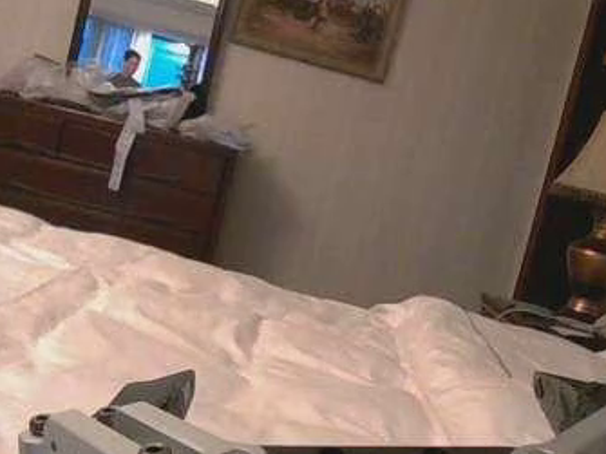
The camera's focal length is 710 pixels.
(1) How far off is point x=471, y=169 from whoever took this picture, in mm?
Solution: 3749 millimetres
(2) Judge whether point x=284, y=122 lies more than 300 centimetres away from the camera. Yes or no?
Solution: Yes
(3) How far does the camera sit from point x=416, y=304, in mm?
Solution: 1704 millimetres
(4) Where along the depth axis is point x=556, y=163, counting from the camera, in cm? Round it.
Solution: 364 centimetres
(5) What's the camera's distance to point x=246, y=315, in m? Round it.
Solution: 1.36 metres
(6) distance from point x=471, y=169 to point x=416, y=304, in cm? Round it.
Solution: 220 centimetres
